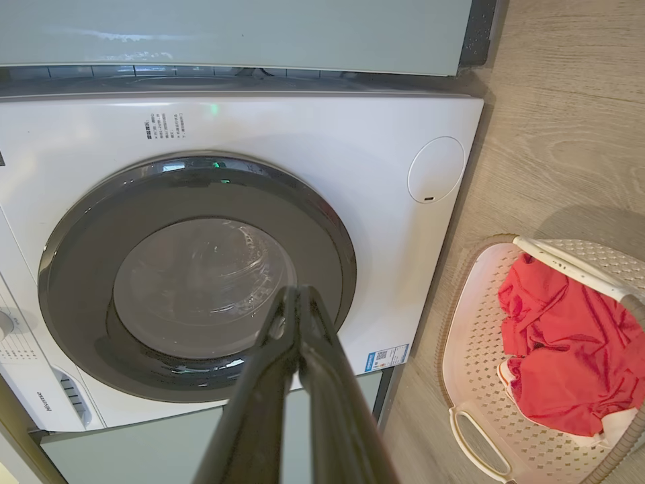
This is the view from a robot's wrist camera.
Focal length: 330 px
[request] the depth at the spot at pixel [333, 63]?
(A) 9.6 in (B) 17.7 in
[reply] B
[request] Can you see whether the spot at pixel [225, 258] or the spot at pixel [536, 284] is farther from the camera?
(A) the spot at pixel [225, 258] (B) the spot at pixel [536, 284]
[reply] A
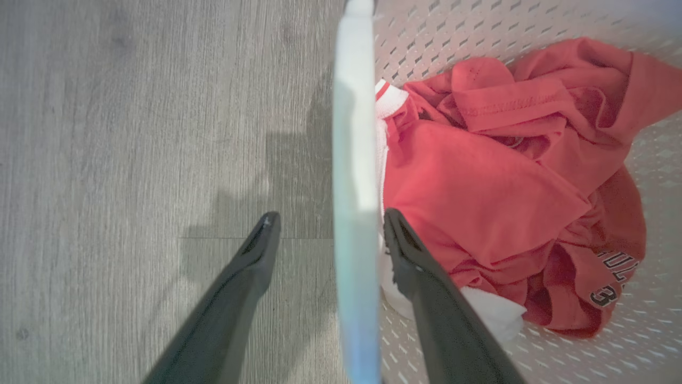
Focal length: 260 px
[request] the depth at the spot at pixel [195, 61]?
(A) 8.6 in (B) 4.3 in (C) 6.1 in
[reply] A
